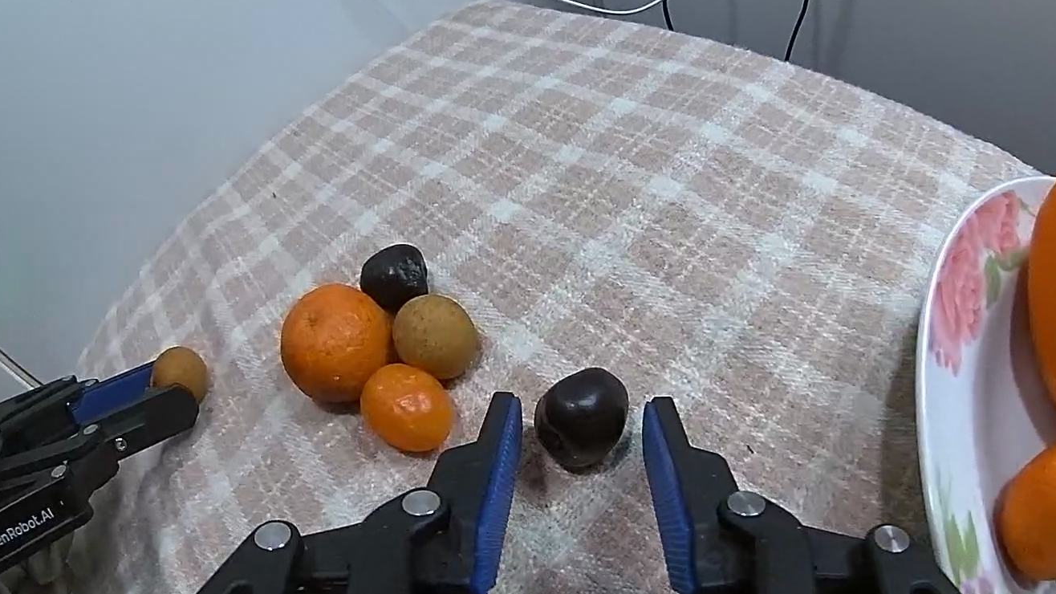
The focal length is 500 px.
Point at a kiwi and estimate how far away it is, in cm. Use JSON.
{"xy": [436, 337], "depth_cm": 14.2}
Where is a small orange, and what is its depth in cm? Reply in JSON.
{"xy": [405, 406], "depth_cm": 12.8}
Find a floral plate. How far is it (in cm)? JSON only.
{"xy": [984, 413], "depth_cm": 9.5}
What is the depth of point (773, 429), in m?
0.123
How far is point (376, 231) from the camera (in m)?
0.199
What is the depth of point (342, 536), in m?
0.071
